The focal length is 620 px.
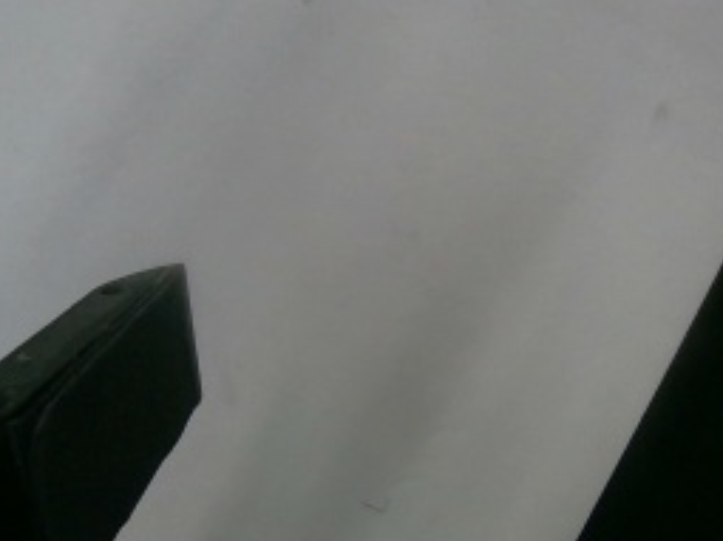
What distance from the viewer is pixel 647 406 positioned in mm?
186

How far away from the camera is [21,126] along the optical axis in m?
0.177

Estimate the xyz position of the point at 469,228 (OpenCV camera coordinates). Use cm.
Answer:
(3.2, -1.3, 18.1)

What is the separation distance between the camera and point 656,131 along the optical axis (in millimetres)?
179

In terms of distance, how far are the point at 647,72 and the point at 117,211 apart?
0.161 meters

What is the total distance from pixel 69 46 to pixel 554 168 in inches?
5.61

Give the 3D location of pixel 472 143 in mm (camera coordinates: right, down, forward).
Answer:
(33, -38, 179)

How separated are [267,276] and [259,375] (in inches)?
1.14

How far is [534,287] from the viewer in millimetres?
182

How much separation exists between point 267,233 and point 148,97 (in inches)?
1.99

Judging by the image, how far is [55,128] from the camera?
17.8 centimetres

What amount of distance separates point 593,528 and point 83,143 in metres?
0.190

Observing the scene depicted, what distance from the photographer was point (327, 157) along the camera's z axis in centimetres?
17.9

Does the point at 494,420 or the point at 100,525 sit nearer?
the point at 100,525

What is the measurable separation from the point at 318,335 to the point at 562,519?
0.095 meters

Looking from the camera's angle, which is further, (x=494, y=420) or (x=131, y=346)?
(x=494, y=420)

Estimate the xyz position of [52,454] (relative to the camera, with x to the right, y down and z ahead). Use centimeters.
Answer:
(-3.1, 1.8, 6.5)

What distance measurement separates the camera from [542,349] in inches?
7.24

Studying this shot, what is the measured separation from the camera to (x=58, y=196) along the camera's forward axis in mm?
179

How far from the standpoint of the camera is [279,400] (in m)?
0.184
